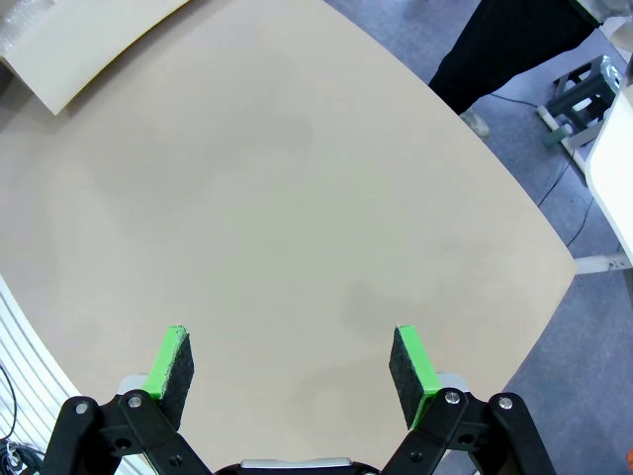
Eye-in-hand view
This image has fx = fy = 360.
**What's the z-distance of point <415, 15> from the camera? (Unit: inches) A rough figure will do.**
60

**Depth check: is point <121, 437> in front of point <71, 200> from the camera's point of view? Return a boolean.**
true

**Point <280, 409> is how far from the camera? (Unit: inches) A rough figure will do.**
15

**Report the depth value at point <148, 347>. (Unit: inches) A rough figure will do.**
14

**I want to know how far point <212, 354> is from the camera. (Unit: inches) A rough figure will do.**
15

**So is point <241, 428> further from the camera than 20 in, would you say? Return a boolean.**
false

